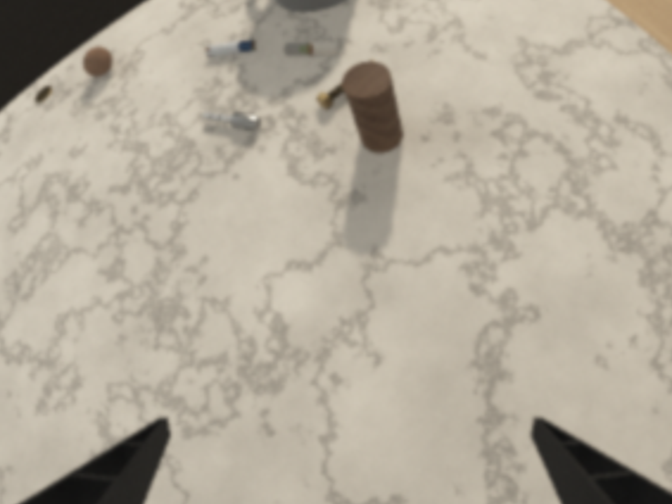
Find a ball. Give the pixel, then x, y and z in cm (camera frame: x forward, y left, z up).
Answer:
(98, 60), at (45.1, 22.1, 18.3)

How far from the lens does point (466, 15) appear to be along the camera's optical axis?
399 mm

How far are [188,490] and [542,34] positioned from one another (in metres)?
0.41

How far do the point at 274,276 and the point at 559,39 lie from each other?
0.28 meters

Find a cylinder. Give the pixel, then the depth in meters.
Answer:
[373,105], 0.315 meters

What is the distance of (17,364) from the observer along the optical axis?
14.31 inches

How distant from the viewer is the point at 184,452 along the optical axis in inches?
12.06

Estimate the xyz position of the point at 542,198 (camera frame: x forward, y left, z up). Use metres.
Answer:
(0.321, -0.130, 0.035)

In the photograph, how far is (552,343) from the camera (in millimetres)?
284

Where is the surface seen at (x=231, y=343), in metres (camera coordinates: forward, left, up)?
(0.329, 0.066, -0.057)

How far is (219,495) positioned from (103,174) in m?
0.28

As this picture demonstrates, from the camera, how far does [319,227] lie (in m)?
0.35

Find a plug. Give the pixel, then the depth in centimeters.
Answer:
(236, 120), 38.7 centimeters

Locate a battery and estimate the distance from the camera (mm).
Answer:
(312, 48), 405 mm

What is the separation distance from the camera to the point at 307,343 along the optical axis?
0.32 meters

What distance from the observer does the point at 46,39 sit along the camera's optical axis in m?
0.79

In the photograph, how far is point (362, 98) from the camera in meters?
0.31
